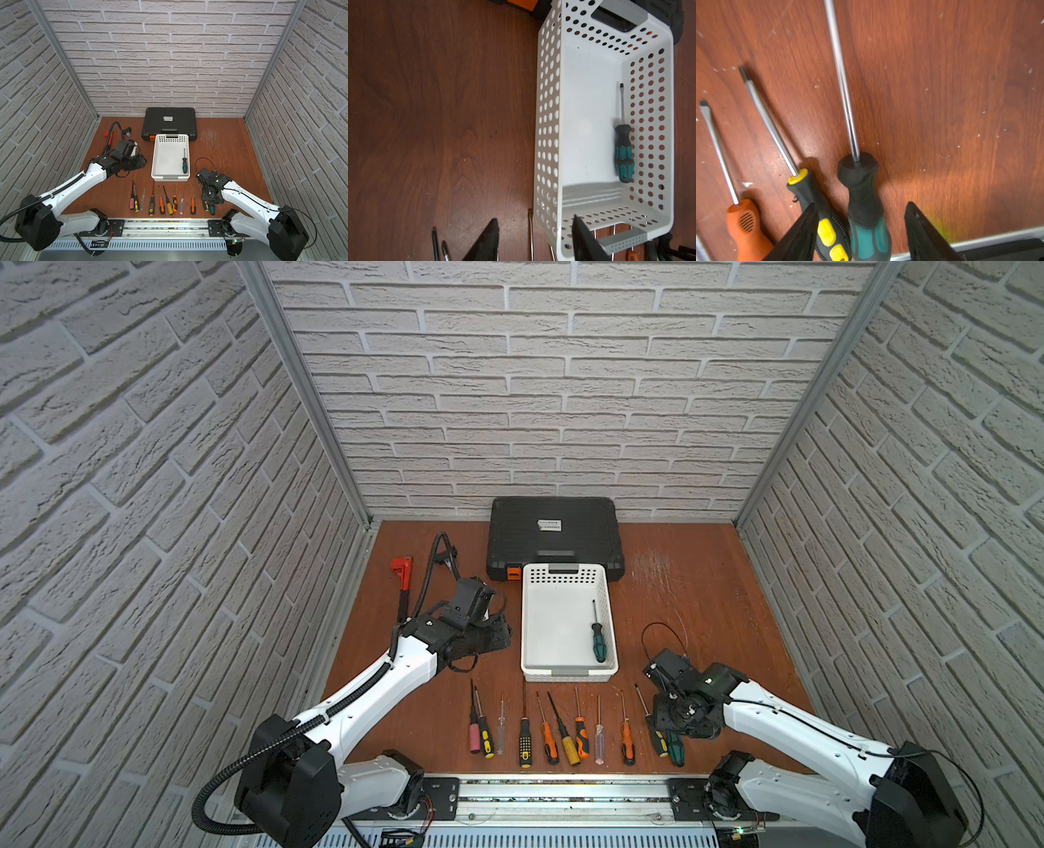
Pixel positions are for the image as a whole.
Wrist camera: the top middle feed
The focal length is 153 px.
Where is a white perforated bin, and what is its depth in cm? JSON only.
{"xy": [560, 137], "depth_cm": 15.4}
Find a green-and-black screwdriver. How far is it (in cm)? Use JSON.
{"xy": [623, 153], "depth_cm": 27.5}
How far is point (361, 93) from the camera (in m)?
0.160
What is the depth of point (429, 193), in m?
0.180
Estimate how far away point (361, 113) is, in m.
0.159
